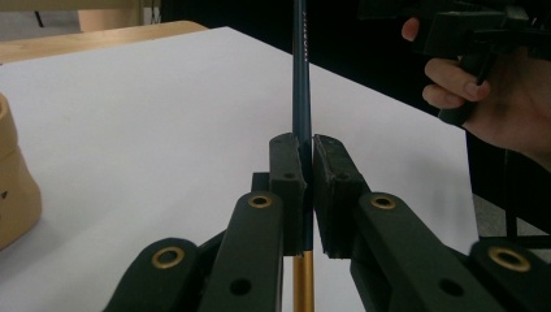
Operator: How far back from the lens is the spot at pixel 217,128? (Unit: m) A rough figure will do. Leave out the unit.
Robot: 0.30
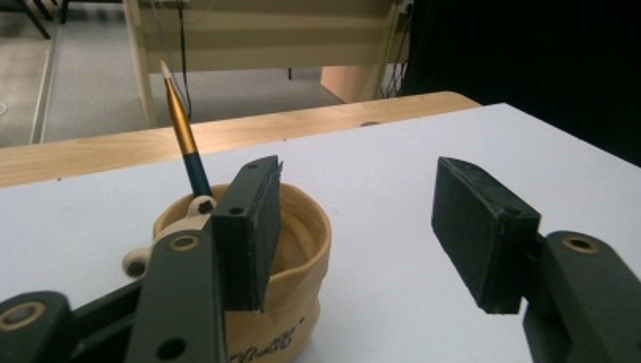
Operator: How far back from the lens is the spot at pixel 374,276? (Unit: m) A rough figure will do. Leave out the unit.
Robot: 0.24
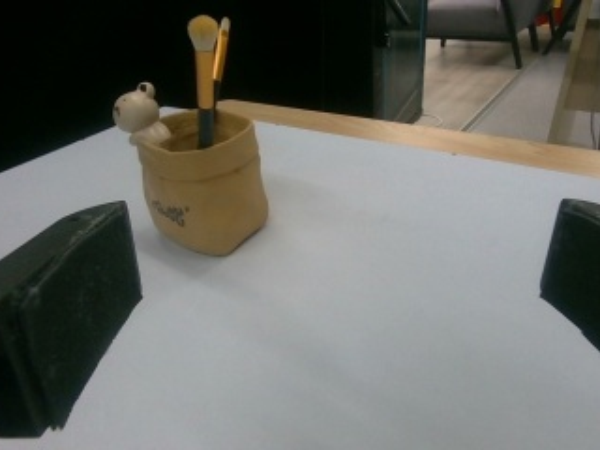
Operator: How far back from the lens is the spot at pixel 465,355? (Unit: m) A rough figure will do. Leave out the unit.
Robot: 0.19
